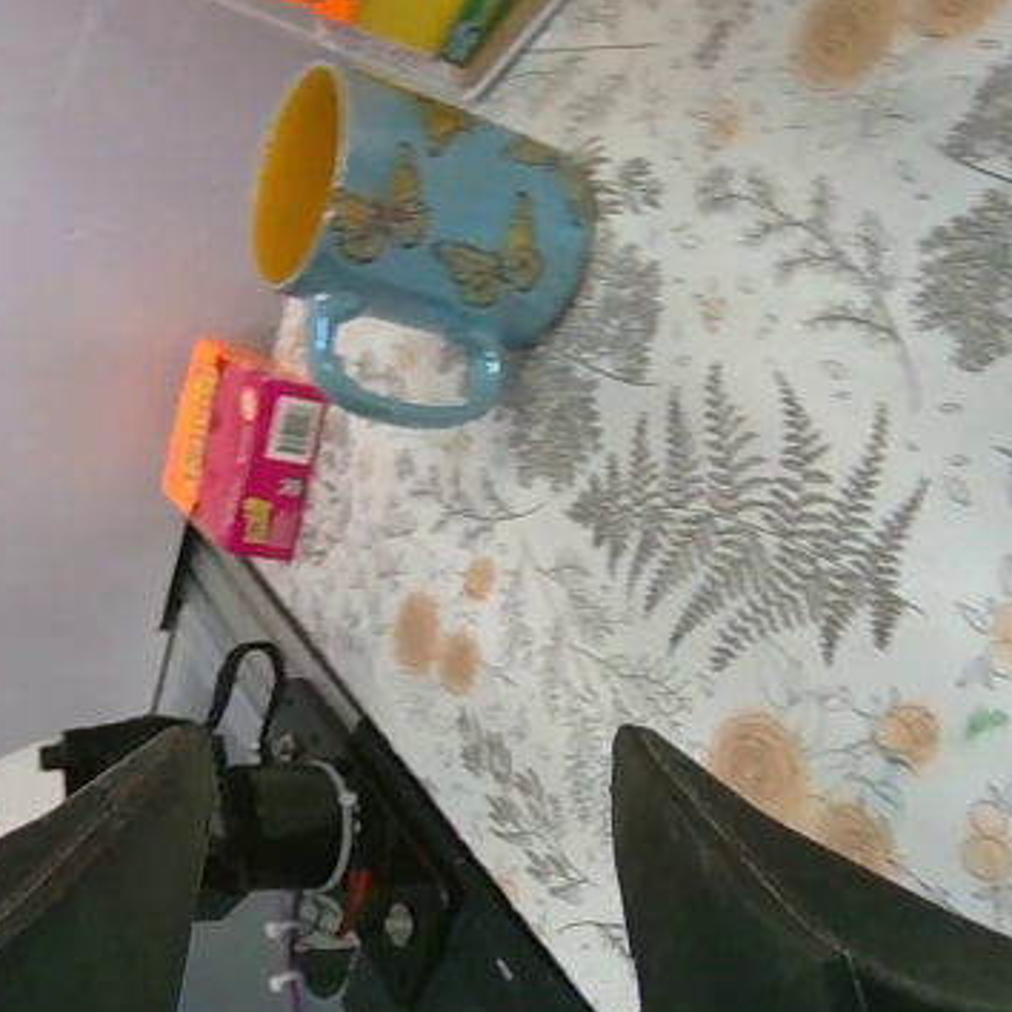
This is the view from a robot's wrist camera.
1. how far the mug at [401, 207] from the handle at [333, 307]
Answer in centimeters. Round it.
Looks like 5 cm.
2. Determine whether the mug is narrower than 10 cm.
No.
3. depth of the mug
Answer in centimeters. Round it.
That's 40 cm.
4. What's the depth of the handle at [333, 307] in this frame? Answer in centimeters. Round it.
42 cm from the camera.
